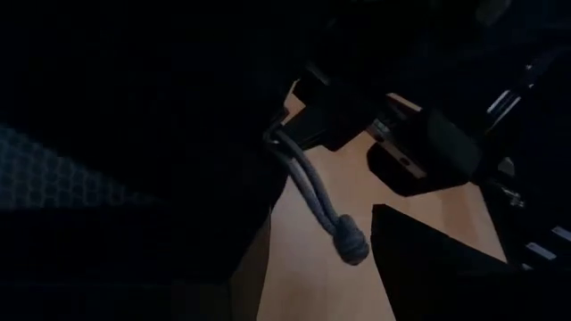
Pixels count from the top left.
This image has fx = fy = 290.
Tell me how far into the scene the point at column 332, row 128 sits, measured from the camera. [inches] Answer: 6 in
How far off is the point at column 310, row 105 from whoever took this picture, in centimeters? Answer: 16 cm
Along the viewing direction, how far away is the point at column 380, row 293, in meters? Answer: 0.22 m
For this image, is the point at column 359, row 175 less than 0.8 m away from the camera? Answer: Yes
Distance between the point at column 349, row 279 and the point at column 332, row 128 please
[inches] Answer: 5 in
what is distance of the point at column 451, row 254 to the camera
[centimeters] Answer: 6 cm
